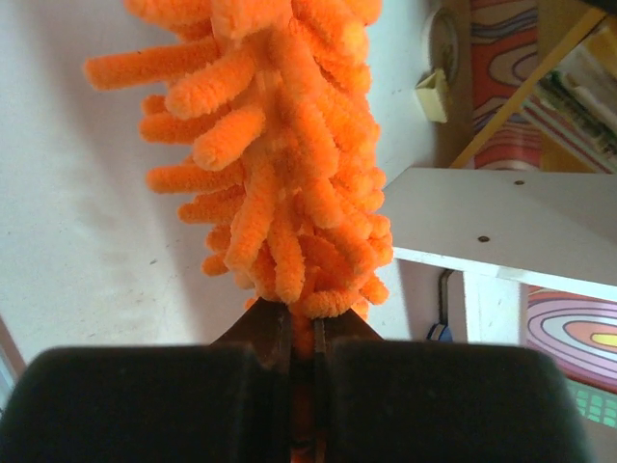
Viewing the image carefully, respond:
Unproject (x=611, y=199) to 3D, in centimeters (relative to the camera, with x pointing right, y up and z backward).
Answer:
(22.5, 2.4, -27.9)

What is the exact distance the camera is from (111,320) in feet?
0.656

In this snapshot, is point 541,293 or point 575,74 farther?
point 541,293

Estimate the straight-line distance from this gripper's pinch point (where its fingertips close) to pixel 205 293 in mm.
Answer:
116

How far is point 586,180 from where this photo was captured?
30.9cm

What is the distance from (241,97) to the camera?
3.58 inches

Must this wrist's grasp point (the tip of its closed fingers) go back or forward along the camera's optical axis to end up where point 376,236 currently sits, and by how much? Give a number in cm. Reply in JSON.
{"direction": "back", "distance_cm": 2.9}

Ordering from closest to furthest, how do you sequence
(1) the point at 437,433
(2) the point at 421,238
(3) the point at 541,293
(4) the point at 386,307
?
(1) the point at 437,433 → (2) the point at 421,238 → (4) the point at 386,307 → (3) the point at 541,293

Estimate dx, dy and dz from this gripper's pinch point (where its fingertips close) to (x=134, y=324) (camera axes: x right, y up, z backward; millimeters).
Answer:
(-95, -34, -60)

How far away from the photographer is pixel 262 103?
0.092m

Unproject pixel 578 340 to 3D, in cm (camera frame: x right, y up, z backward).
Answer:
(49.6, -20.1, -68.8)

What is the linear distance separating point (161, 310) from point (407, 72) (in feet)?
1.102

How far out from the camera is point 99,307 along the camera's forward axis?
0.194 metres

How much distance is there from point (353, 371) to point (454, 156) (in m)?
0.537

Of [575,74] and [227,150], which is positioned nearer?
[227,150]

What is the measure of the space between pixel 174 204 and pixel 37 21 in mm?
102

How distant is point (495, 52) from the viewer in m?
0.513

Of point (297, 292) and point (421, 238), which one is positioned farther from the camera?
point (421, 238)

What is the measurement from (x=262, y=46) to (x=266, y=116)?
0.053ft

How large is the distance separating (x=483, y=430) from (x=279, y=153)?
0.253 ft

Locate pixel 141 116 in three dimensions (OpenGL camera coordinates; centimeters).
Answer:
(-8.8, 6.0, -19.8)

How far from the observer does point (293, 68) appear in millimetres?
89

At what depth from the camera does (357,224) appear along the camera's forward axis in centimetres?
10.6

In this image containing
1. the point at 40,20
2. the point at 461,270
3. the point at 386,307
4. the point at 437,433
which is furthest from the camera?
the point at 386,307

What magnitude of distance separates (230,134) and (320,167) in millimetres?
23

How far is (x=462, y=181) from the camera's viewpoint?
36.4 centimetres

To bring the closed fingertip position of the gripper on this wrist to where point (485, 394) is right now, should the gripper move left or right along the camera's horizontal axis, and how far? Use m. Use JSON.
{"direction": "right", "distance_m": 0.017}
